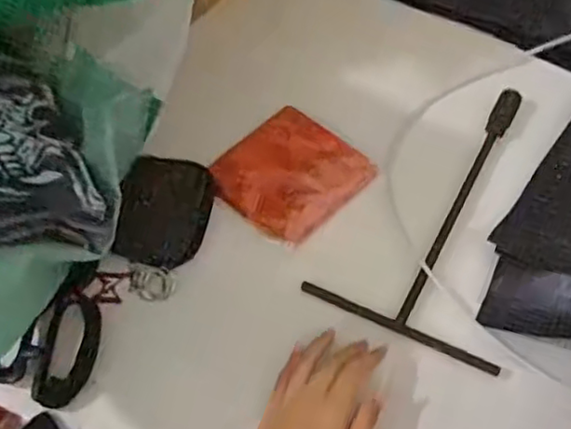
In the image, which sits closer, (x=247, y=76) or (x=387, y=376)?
(x=387, y=376)

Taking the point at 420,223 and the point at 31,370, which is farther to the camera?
the point at 420,223

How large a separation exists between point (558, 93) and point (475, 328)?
28.2 centimetres

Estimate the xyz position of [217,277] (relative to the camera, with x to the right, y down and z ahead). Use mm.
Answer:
(-58, 58, 554)

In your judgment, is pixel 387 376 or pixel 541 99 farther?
pixel 541 99

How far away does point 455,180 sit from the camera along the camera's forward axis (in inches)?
23.80

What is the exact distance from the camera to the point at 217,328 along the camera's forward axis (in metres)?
0.54

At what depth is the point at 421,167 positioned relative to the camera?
24.23 inches

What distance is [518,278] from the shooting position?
512 millimetres

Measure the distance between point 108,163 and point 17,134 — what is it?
0.07 m

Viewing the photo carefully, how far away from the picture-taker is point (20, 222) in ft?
1.56

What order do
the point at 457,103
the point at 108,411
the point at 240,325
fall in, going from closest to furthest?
1. the point at 108,411
2. the point at 240,325
3. the point at 457,103

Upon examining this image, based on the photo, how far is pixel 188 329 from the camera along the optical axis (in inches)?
21.10

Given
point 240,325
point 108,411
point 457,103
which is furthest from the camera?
point 457,103

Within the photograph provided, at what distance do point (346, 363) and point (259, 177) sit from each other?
8.16 inches

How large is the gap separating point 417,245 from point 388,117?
14.2 cm

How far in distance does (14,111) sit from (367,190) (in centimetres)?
30.1

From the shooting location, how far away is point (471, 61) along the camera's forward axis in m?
0.69

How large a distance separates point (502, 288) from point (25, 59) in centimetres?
42.6

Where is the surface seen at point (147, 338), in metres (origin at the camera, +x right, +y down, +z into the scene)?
(-0.115, 0.106, 0.526)

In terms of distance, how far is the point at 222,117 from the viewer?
69.2 centimetres

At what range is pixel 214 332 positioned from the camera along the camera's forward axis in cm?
53.9

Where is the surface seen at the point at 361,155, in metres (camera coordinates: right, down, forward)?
(0.076, -0.053, 0.621)
